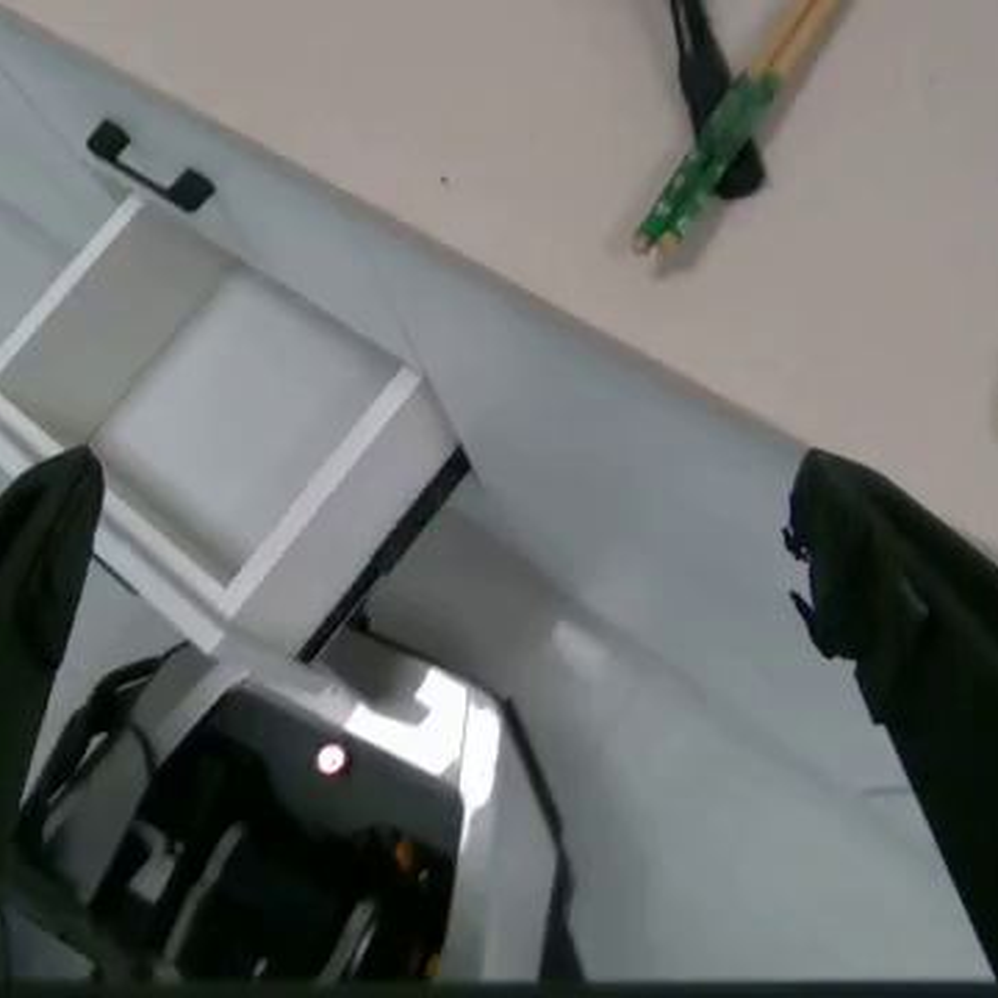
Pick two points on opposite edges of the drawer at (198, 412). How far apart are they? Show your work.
Actual size ≈ 34.9 cm
Edge pixels: (53, 283), (366, 561)
Size in pixels = √((366 − 53)² + (561 − 283)²) = 419 px
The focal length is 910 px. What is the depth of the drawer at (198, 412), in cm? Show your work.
Depth = focal length × actual size / size in pixels = 910 × 34.9 / 419 = 75.8 cm
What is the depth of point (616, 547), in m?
0.603
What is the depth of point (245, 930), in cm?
84.6
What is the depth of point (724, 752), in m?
0.950
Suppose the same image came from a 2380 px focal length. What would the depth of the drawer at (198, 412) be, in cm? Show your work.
Depth = focal length × actual size / size in pixels = 2380 × 34.9 / 419 = 198.2 cm
